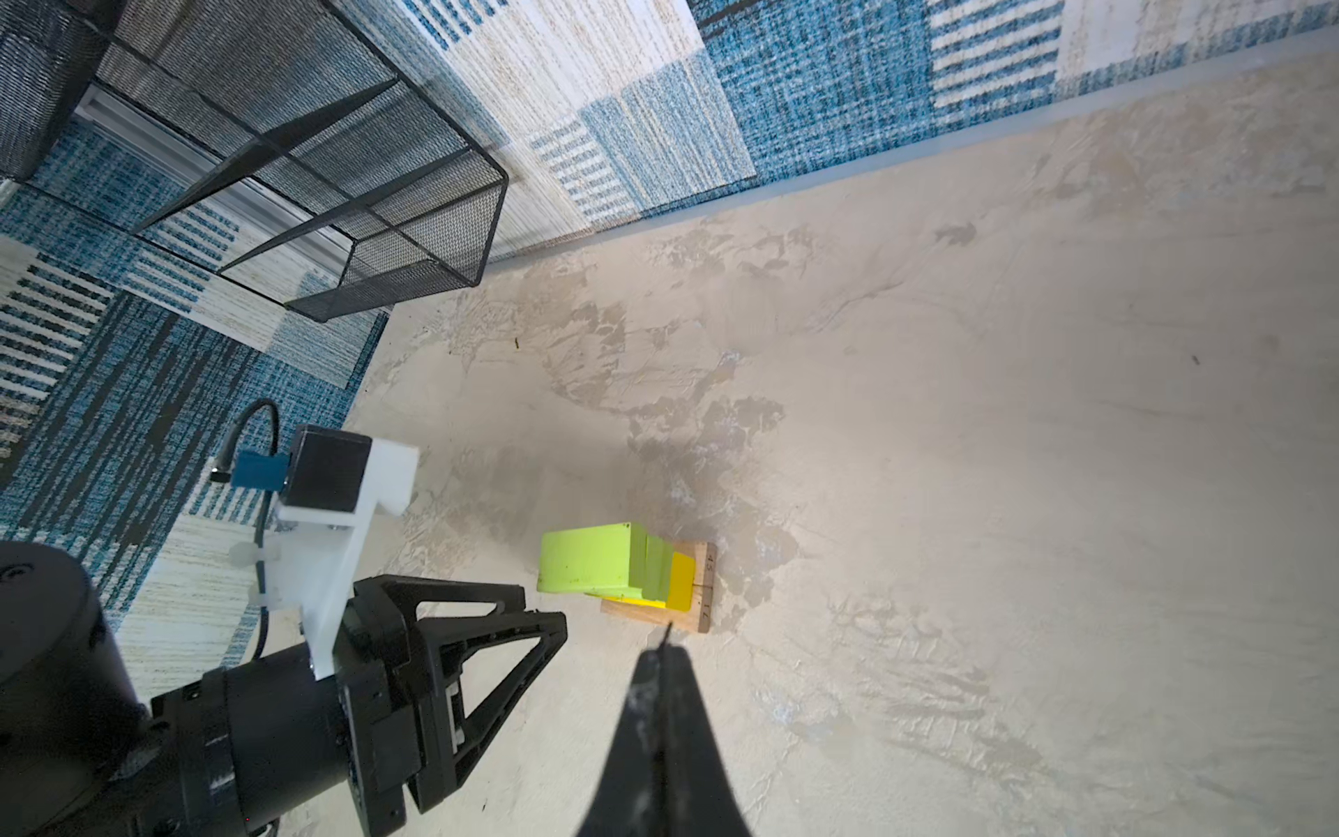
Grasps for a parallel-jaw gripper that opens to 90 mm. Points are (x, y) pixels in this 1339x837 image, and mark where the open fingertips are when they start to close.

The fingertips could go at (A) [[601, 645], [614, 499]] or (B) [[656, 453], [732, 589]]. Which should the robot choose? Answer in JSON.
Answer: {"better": "A", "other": "misses"}

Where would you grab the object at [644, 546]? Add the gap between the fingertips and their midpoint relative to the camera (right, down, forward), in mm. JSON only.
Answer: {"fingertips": [[600, 622], [618, 518]], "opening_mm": 54, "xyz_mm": [-30, 84, 271]}

